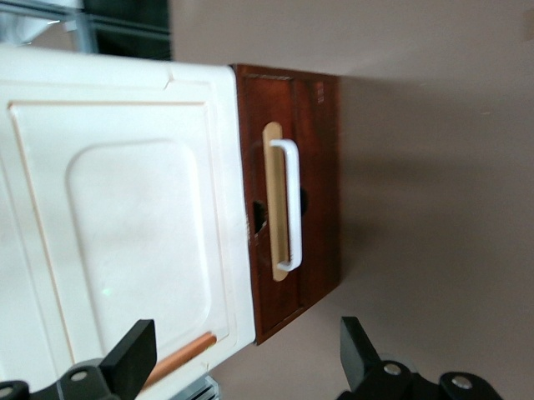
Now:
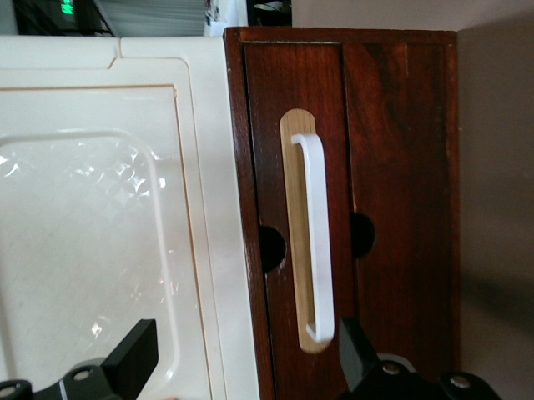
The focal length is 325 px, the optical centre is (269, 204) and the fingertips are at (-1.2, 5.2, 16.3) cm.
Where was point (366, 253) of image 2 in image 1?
[305, 212]
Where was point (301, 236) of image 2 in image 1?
[275, 205]
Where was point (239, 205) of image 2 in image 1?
[242, 189]
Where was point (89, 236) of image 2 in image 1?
[151, 221]
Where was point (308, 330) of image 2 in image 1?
[279, 267]
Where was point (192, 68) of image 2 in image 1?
[216, 91]
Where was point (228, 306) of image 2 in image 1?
[236, 260]
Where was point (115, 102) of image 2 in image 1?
[168, 114]
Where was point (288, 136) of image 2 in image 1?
[268, 140]
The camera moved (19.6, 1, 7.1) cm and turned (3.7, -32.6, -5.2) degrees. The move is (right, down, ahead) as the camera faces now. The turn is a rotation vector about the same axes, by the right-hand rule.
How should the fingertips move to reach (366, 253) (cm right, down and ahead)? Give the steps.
Same point in image 1: (305, 212)
Lens distortion: small
With the camera's turn undone = (305, 212) rotated by (-3.7, 32.6, 5.2) degrees = (530, 253)
Disparity in x = 530 - 366 = 164 px
Pixels from centre = 530 - 269 = 261 px
Depth = (focal length * move right - pixels from centre * move ahead) / disparity = (325 * 19.6 - 261 * 7.1) / 164 = (6370 - 1853.1) / 164 = 4516.9 / 164 = 27.5 cm
Right of the camera = (x - centre x) * depth / focal length = (366 - 269) * 27.5 / 325 = 8.2 cm
Down from the camera = (y - centre y) * depth / focal length = (253 - 204) * 27.5 / 325 = 4.1 cm
Offset = (right, down, depth) - fingertips = (8.2, 4.1, 27.5) - (-1.2, 5.2, 16.3) = (9.4, -1.1, 11.2) cm
Is that point where the fingertips would close? no
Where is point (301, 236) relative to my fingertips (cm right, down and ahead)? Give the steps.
Same point in image 1: (275, 205)
Lens distortion: small
With the camera's turn undone = (275, 205) rotated by (-3.7, 32.6, 5.2) degrees = (484, 239)
Disparity in x = 484 - 301 = 183 px
Pixels from centre = 484 - 269 = 215 px
Depth = (focal length * move right - pixels from centre * move ahead) / disparity = (325 * 19.6 - 215 * 7.1) / 183 = (6370 - 1526.5) / 183 = 4843.5 / 183 = 26.5 cm
Right of the camera = (x - centre x) * depth / focal length = (301 - 269) * 26.5 / 325 = 2.6 cm
Down from the camera = (y - centre y) * depth / focal length = (236 - 204) * 26.5 / 325 = 2.6 cm
Offset = (right, down, depth) - fingertips = (2.6, 2.6, 26.5) - (-1.2, 5.2, 16.3) = (3.8, -2.6, 10.2) cm
Is that point where the fingertips would close? no
